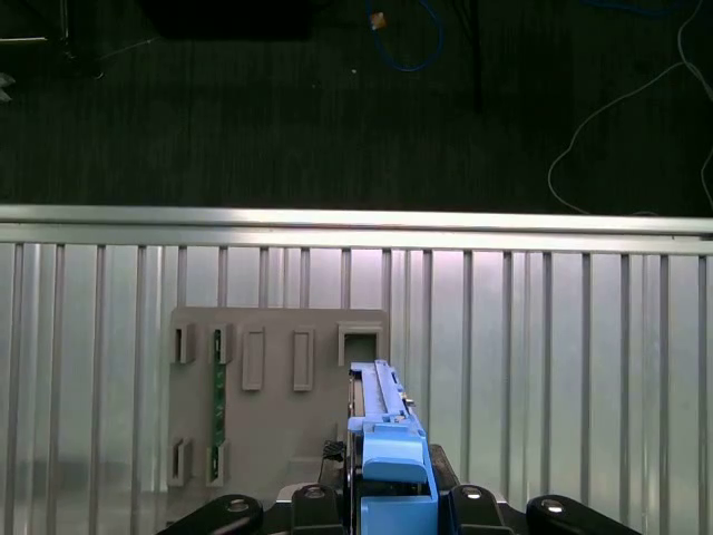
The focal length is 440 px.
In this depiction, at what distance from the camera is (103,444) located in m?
0.417

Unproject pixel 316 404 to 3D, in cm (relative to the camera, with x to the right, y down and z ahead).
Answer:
(-3.7, 12.3, 41.3)

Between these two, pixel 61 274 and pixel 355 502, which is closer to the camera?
pixel 355 502

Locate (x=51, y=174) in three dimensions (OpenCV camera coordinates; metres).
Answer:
(-0.888, -0.287, 1.269)

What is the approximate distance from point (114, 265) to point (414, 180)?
982 mm

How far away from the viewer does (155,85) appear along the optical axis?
4.181 ft

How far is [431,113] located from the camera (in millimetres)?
1280

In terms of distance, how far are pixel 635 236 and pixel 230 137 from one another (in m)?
1.118

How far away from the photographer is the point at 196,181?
4.174 ft

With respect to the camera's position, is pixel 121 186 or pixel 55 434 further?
pixel 121 186

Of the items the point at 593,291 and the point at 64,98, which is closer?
the point at 593,291

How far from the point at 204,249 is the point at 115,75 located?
3.799 ft

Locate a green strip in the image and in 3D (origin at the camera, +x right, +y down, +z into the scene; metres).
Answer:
(220, 402), at (-0.126, 0.119, 0.403)

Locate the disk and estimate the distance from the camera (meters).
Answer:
(379, 407), 0.157 meters

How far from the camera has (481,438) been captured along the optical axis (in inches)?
16.82

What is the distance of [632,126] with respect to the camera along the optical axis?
129.1 cm

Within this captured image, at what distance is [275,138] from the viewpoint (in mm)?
1276

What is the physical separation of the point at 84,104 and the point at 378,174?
881 mm

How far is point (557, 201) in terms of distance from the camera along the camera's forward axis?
1.283 metres
